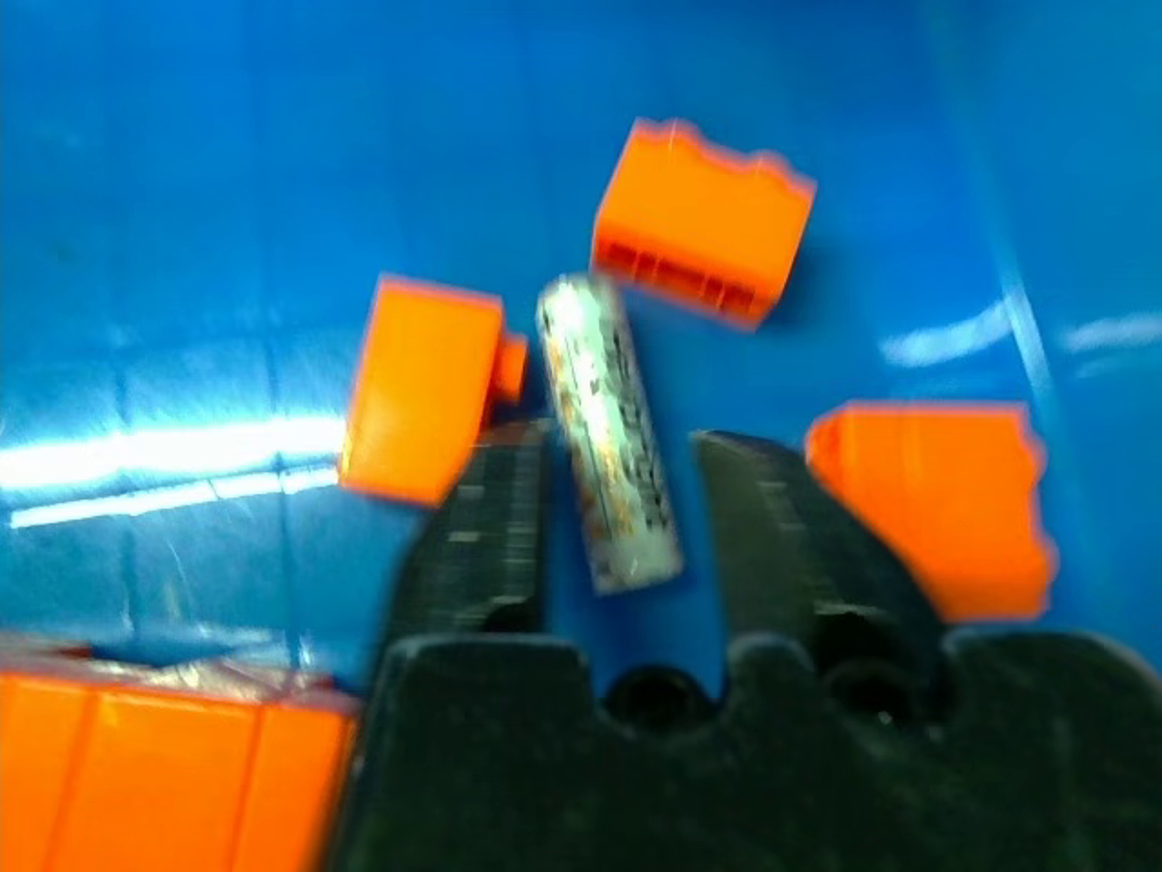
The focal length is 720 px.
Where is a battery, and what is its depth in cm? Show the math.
Location: (594, 382)
Edges: (570, 275), (642, 586)
Apparent size = √((642 - 570)² + (586 - 275)²) = 319 px
Actual size ≈ 4.7 cm
Distance from the camera = focal length × actual size / apparent size = 720 × 4.7 / 319 = 10.6 cm
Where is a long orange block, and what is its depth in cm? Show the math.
Location: (442, 358)
Edges: (413, 500), (459, 291)
Apparent size = √((459 - 413)² + (500 - 291)²) = 214 px
Actual size ≈ 3.0 cm
Distance from the camera = focal length × actual size / apparent size = 720 × 3.0 / 214 = 10.1 cm
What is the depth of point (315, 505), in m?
0.109
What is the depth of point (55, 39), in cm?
12.7
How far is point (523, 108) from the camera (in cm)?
12.9
